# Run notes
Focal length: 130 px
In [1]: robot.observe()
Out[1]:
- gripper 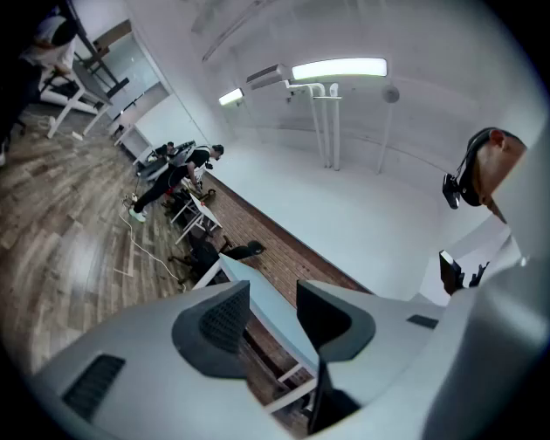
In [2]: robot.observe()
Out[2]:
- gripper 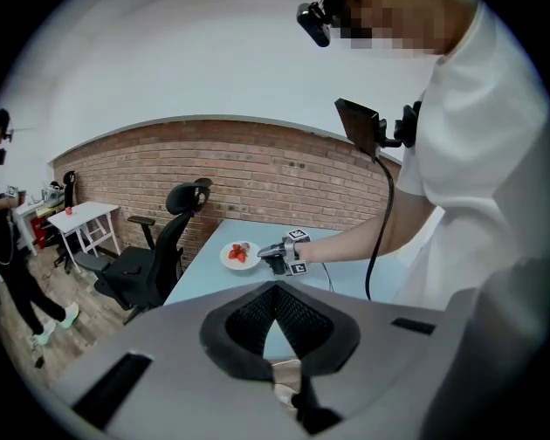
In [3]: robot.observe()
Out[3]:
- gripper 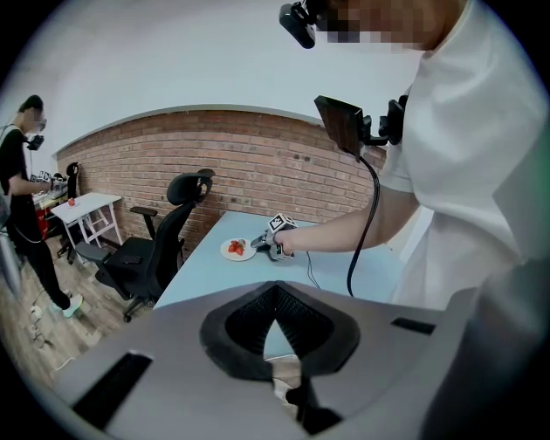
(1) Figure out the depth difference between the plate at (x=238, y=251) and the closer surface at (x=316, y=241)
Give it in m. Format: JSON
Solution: {"value_m": 0.16}
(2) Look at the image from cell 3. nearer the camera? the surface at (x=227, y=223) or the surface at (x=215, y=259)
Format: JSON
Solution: {"value": "surface at (x=215, y=259)"}
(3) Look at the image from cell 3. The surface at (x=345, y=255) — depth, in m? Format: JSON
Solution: {"value_m": 0.64}
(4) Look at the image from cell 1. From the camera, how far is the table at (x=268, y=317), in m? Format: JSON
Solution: {"value_m": 0.73}
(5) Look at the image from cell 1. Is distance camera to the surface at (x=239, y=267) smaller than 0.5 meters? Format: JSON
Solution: {"value": false}
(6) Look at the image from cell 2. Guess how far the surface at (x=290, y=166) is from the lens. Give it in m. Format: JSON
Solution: {"value_m": 0.84}
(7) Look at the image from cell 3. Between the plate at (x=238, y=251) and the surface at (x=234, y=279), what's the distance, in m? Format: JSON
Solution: {"value_m": 0.13}
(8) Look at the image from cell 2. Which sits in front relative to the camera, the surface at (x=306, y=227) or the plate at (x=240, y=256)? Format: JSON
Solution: {"value": "plate at (x=240, y=256)"}
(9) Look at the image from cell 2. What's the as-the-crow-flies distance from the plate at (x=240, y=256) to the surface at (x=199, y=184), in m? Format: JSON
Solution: {"value_m": 0.36}
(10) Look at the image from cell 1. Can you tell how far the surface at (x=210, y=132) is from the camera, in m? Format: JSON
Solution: {"value_m": 3.61}
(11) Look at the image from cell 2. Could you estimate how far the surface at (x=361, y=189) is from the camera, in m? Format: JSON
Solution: {"value_m": 0.92}
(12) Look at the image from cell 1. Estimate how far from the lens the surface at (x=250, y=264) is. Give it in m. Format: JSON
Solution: {"value_m": 1.81}
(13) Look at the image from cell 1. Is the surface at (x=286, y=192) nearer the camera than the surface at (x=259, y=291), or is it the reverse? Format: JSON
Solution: {"value": "surface at (x=259, y=291)"}
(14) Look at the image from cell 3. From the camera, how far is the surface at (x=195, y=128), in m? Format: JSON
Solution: {"value_m": 0.69}
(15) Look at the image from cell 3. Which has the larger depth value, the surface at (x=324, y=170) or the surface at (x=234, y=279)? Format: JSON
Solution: {"value": "surface at (x=324, y=170)"}
